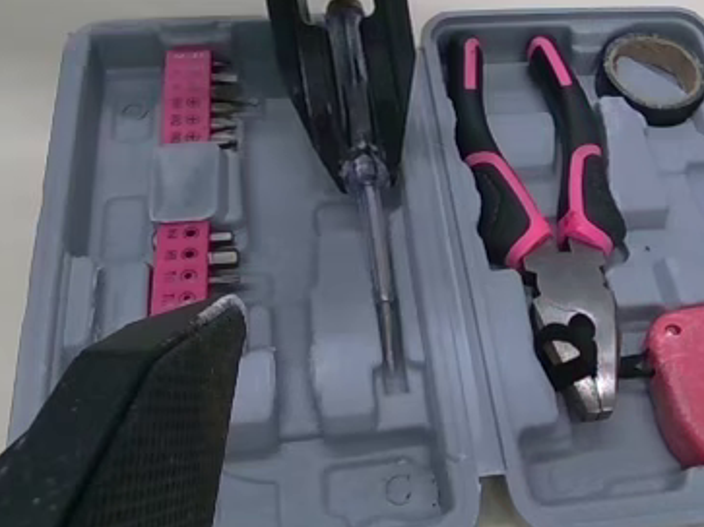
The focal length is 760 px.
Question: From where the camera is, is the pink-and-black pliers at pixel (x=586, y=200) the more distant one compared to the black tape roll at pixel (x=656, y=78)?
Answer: no

